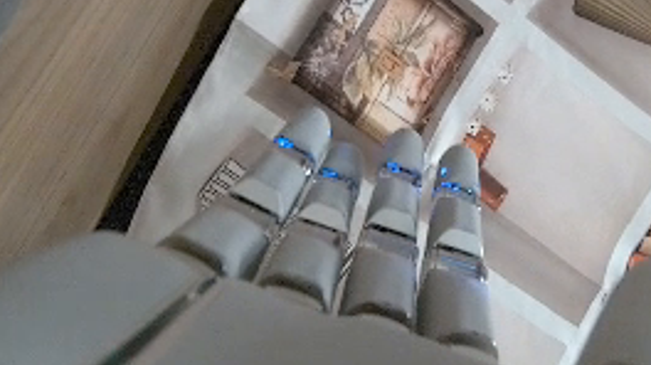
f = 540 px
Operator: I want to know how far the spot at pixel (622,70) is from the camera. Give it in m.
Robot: 0.449 metres
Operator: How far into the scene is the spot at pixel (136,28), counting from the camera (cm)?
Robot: 38.9 centimetres
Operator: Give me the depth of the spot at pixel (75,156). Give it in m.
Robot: 0.424 metres
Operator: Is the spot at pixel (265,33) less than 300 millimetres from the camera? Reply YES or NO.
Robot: NO
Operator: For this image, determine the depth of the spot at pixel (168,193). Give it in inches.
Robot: 19.8 inches
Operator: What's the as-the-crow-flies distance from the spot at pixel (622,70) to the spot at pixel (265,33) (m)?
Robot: 0.311 metres
